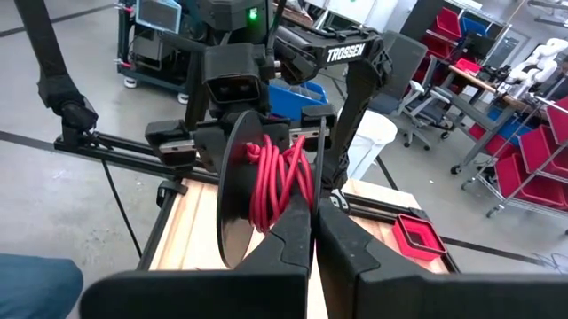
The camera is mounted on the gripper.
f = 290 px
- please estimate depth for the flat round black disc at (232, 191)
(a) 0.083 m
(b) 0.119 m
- b
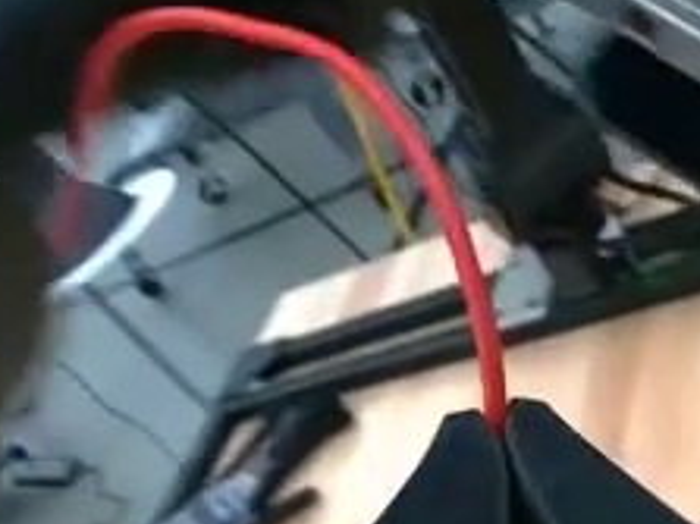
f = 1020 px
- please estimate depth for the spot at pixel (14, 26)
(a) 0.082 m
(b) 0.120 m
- b
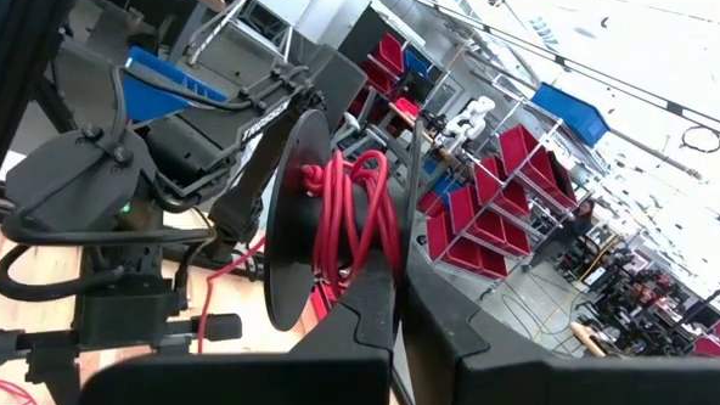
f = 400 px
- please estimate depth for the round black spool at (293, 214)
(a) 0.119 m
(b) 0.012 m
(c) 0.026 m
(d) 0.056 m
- a
